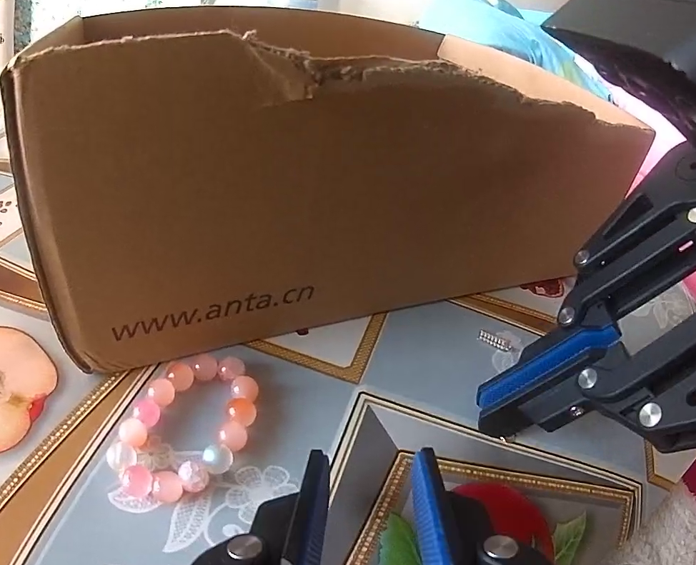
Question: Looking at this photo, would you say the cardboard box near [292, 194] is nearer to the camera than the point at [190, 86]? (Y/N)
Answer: N

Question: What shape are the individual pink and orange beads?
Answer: The beads are round, like little balls.

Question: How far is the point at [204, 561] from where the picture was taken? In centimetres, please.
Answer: Looks like 6.5 centimetres.

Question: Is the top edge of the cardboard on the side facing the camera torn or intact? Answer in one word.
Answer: Torn

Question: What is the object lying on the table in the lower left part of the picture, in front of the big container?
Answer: It is a bracelet made of pink, orange and whitish beads.

